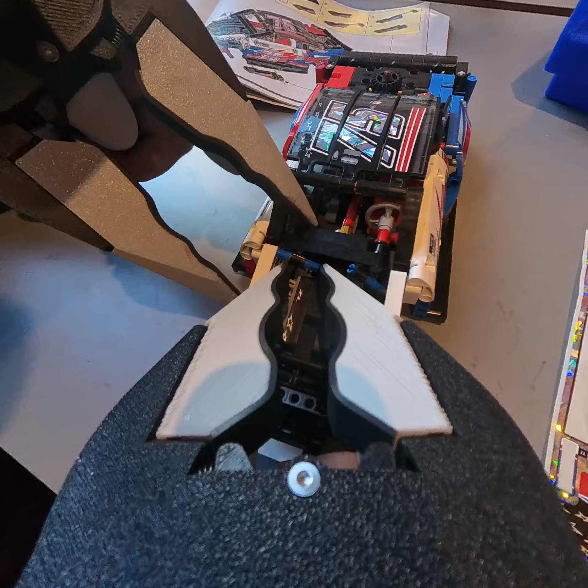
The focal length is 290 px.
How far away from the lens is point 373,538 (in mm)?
43

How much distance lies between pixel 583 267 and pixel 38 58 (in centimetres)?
29.0

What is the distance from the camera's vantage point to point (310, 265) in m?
0.145

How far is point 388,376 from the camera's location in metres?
0.075

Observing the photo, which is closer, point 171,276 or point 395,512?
point 395,512

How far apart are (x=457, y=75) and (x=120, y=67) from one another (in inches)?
8.39

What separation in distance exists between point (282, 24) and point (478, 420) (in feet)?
1.332

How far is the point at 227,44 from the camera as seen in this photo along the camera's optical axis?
28.4 cm

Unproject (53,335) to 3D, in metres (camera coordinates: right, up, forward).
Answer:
(-0.166, -0.030, 0.206)

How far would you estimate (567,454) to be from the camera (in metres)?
0.136

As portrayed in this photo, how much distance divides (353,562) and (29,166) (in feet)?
0.491

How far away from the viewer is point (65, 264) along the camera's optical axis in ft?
0.766

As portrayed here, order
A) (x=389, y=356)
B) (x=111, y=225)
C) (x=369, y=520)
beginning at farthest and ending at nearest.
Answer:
1. (x=111, y=225)
2. (x=389, y=356)
3. (x=369, y=520)

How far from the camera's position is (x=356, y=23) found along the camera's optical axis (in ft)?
1.102

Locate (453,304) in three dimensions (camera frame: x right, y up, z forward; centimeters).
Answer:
(10.3, -0.8, 17.9)

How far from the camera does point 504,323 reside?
16.9 cm

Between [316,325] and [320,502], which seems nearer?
[320,502]

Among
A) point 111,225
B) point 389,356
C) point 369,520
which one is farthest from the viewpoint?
point 111,225

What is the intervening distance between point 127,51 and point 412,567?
6.90 inches

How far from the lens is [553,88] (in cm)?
23.8

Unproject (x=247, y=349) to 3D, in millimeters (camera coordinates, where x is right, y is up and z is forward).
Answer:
(-14, -17, 86)

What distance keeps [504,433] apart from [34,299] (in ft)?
0.950
